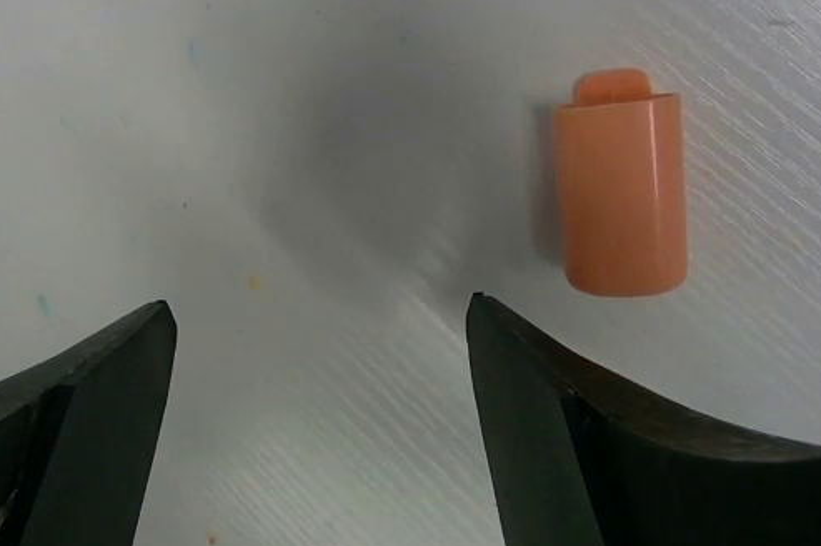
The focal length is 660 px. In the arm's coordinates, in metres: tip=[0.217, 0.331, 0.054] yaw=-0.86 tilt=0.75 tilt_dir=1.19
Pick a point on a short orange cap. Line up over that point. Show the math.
Short orange cap: pixel (618, 135)
Going straight down, the gripper lands at: (365, 278)
Error right in the picture ≈ 0.059 m
Error up in the picture ≈ 0.039 m
Picture right, in the arm's axes = (cos(yaw), sin(yaw)) = (cos(-0.86), sin(-0.86)) = (0.652, -0.758)
Picture up, in the arm's axes = (-sin(yaw), cos(yaw)) = (0.758, 0.652)
Move = error right × picture right + error up × picture up = 0.059 × (0.652, -0.758) + 0.039 × (0.758, 0.652) = (0.068, -0.019) m
Goal = tip + move = (0.217, 0.331) + (0.068, -0.019) = (0.285, 0.312) m
Length of the move = √(0.068² + (-0.019)²) = 0.071 m
Lined up before the move (within 0.02 m)? 0.071 ≥ 0.02, so no
